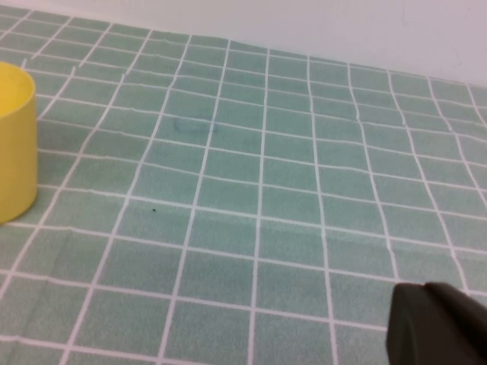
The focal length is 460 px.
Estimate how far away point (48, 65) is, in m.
0.468
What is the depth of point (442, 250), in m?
0.343
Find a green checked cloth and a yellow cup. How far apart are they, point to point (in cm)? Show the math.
Green checked cloth: pixel (251, 191), depth ~ 36.4 cm
Yellow cup: pixel (15, 145), depth ~ 26.9 cm
Difference across the image ~ 14.2 cm
Depth difference = 36.4 - 26.9 = 9.5 cm
Straight-line distance = sqrt(difference across the image**2 + depth difference**2) = sqrt(14.2**2 + 9.5**2) = 17.1 cm
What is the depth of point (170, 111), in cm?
43.6
